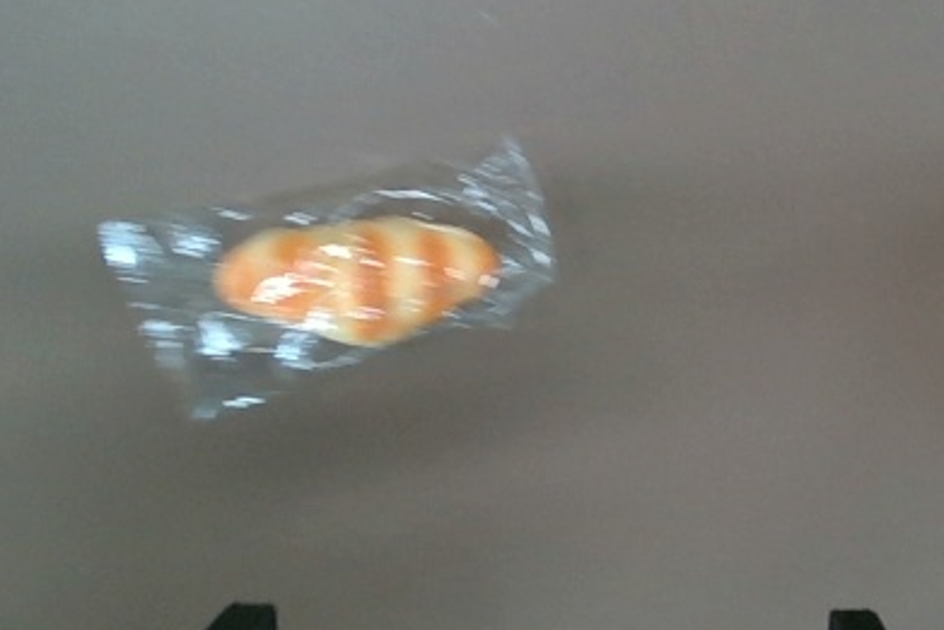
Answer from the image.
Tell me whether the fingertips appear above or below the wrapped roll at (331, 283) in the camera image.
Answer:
In the camera image, the fingertips are below the wrapped roll at (331, 283).
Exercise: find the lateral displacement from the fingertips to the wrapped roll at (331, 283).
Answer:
The arm's lateral step to align the jaws with the wrapped roll at (331, 283) is 12.6 centimetres left.
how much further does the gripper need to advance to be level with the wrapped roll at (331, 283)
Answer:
In the pointing direction, the distance still to close between the jaws and the wrapped roll at (331, 283) is 30.3 centimetres.
